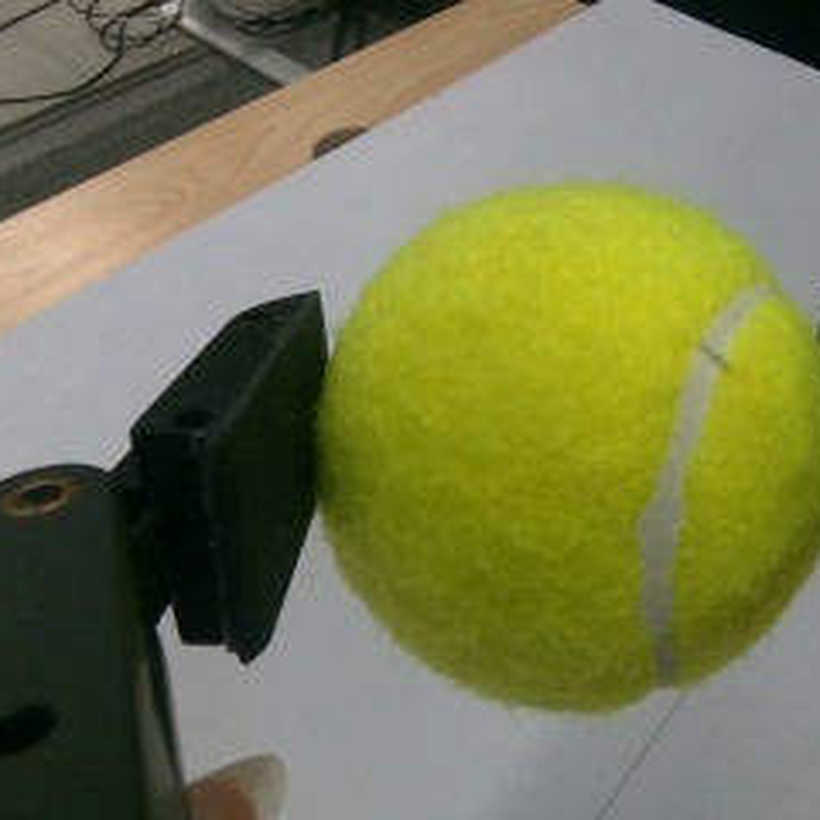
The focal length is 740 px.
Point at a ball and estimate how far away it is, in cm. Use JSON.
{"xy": [575, 445], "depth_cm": 8.1}
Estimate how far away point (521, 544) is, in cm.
8.3
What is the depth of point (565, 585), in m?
0.084
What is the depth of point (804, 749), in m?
0.224
